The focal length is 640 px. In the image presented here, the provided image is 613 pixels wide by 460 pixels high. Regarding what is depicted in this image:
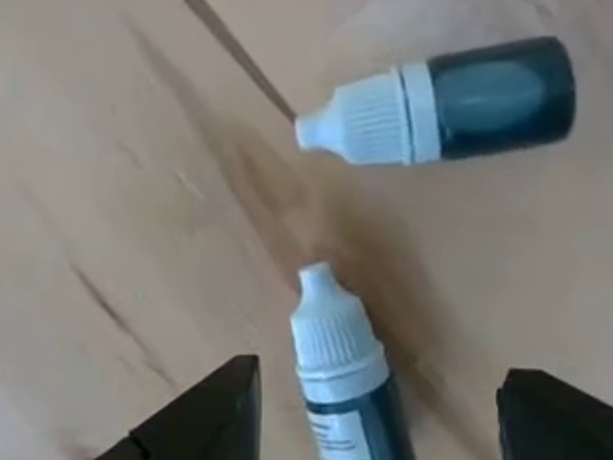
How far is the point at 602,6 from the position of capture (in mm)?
123

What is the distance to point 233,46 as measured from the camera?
128 mm

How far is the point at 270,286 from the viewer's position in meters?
0.135

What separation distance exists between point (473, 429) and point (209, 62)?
0.095m

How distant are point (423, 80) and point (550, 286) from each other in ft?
0.171

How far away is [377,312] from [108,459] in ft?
0.250

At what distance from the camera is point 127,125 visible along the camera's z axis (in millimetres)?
131

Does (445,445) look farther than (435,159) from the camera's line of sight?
Yes

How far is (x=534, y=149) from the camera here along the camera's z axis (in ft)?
0.419

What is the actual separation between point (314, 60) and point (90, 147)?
48 millimetres

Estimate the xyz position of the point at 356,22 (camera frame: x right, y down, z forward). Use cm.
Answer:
(1.0, -4.0, 12.6)

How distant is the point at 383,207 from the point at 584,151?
41 millimetres

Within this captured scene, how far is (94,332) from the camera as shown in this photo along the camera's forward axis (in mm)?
139

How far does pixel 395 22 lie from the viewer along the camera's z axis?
0.125 m

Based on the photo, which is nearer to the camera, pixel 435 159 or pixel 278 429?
pixel 435 159

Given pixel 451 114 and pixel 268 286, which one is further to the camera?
pixel 268 286

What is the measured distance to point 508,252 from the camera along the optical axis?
0.131 metres

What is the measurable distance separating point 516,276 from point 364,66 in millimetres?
53

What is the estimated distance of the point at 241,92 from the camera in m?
0.129

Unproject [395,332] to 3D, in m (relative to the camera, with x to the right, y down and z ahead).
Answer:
(0.019, 0.022, 0.135)

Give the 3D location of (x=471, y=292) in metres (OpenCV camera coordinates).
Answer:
(0.034, 0.013, 0.133)
